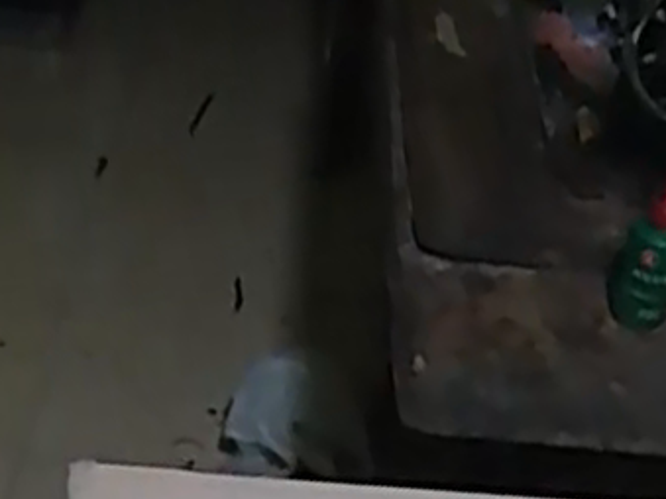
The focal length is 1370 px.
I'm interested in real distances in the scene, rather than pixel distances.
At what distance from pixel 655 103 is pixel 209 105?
189.2 cm

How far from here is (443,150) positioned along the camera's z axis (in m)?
1.238

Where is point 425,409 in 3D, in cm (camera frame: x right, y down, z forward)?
(6.0, 10.4, 90.1)

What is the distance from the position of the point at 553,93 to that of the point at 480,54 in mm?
115

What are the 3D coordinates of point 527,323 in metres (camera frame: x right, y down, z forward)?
(0.137, 0.052, 0.965)

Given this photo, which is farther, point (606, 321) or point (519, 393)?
point (606, 321)

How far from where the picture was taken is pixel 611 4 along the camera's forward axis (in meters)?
1.339

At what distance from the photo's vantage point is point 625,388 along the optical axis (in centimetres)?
89.4

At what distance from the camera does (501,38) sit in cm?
135.0

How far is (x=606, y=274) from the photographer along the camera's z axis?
1.019 meters

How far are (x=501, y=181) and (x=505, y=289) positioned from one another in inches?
8.85

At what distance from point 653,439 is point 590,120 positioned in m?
0.338

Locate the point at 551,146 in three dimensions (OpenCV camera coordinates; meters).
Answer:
(0.189, -0.089, 1.180)

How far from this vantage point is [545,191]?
3.799ft

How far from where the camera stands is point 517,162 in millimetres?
1222

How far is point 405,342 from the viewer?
924 millimetres

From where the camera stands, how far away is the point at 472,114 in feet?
4.203

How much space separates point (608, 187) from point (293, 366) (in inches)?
32.40

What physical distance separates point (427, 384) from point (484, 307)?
0.370 feet
